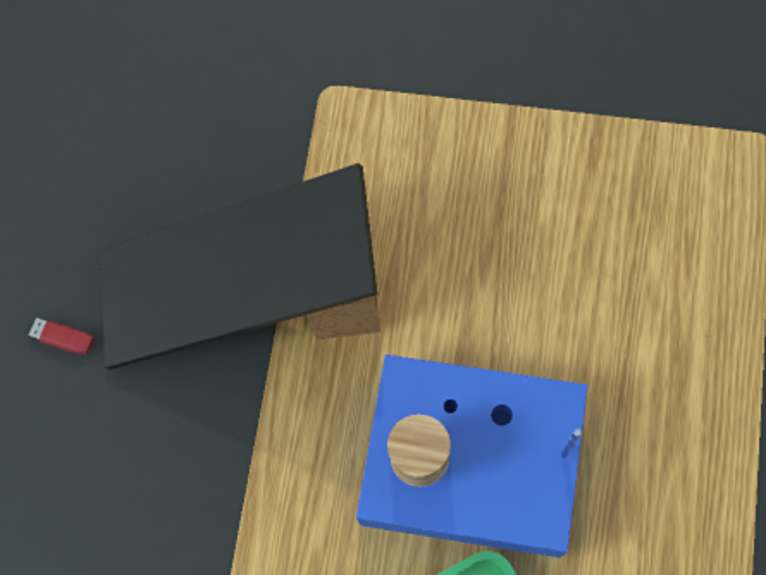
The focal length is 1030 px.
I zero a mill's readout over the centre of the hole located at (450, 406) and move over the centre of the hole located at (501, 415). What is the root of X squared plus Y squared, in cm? 3
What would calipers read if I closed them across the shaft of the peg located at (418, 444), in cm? 4
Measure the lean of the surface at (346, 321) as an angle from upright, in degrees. 0
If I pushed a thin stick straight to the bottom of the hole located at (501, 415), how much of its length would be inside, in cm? 2
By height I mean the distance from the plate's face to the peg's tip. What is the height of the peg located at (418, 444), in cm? 4
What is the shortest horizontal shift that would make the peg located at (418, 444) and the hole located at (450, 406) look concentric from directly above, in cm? 4
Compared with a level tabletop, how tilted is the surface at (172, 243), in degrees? 24
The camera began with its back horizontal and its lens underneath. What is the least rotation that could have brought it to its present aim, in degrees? 20
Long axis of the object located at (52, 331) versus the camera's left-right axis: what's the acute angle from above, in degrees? 19
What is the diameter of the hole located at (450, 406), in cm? 1
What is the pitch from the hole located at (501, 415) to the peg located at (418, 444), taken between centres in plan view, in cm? 6
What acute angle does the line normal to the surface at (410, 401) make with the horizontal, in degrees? 90
